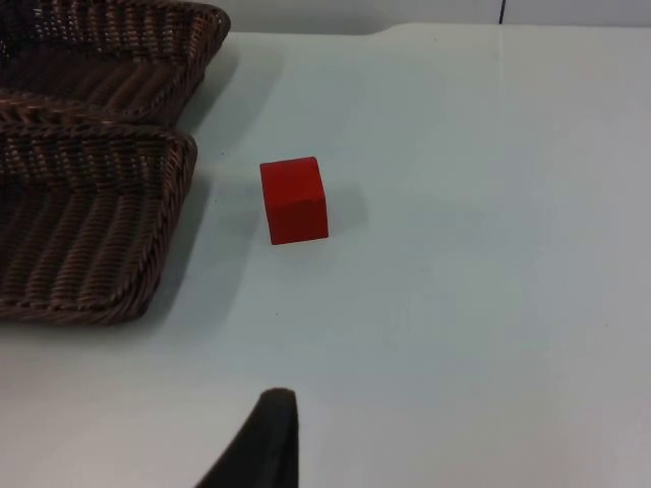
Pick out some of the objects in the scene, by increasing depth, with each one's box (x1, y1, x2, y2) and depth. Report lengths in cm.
1. red cube: [260, 158, 329, 245]; 47.8 cm
2. brown wicker basket: [0, 124, 196, 323]; 53.6 cm
3. brown wicker basket: [0, 0, 230, 125]; 69.1 cm

